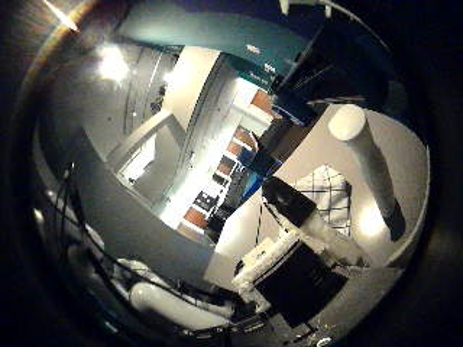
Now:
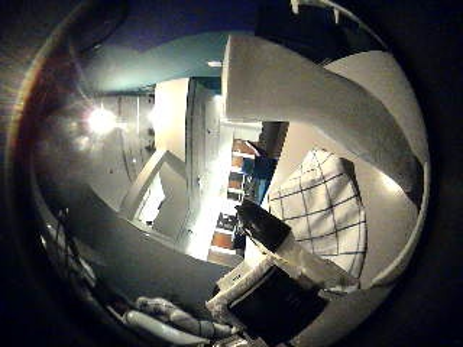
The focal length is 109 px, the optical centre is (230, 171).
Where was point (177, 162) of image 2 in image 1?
[178, 129]
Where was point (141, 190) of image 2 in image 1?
[133, 145]
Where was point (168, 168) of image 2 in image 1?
[167, 132]
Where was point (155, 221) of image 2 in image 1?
[137, 181]
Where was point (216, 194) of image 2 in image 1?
[203, 172]
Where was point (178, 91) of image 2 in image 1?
[204, 61]
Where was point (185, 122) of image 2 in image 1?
[200, 92]
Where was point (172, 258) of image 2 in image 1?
[147, 221]
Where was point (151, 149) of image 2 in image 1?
[155, 108]
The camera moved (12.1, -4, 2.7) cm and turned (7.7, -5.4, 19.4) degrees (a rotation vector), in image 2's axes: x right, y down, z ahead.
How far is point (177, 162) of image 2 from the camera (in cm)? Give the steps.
Match in image 1: (178, 129)
Lens distortion: too large to triangulate
Depth by eye ≈ 379.2 cm
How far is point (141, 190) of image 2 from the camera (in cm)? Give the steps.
Match in image 1: (133, 145)
Lens distortion: too large to triangulate
Depth by eye ≈ 266.0 cm
